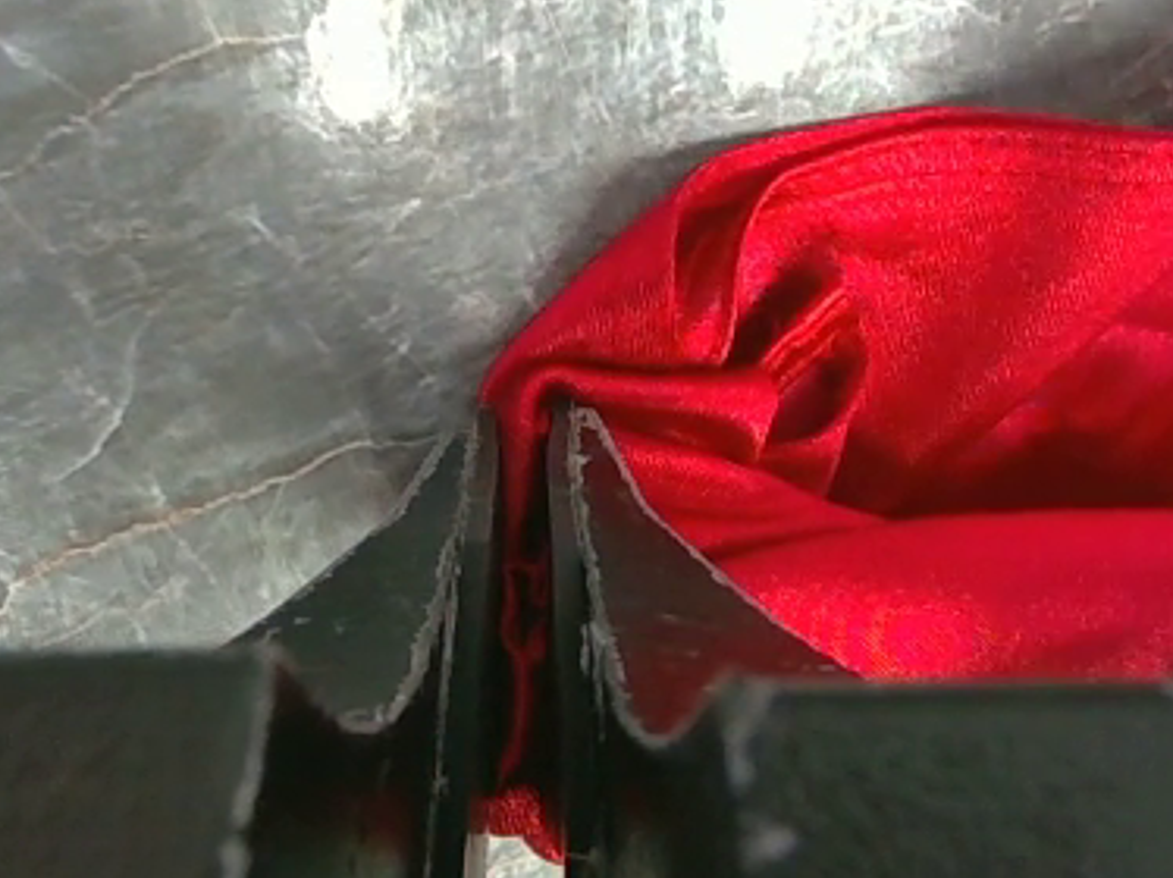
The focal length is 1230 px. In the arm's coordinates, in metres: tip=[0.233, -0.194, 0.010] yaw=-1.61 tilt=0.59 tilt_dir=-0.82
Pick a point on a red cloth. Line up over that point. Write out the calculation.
Red cloth: at (1005, 393)
Where the gripper would land: (524, 440)
Gap right in the image ≈ 0.078 m
Gap up in the image ≈ -0.013 m (measured in the arm's xy plane; from this camera angle, the point appears above the landing spot)
Image right, in the arm's axes = (cos(yaw), sin(yaw)) = (cos(-1.61), sin(-1.61)) = (-0.039, -0.999)
Image up, in the arm's axes = (-sin(yaw), cos(yaw)) = (0.999, -0.039)
Move = gap right × image right + gap up × image up = 0.078 × (-0.039, -0.999) + (-0.013) × (0.999, -0.039) = (-0.016, -0.077) m
Goal = tip + move = (0.233, -0.194) + (-0.016, -0.077) = (0.217, -0.271) m
Distance to move = √((-0.016)² + (-0.077)²) = 0.079 m
Lined up already (within 0.02 m)? 0.079 ≥ 0.02, so no
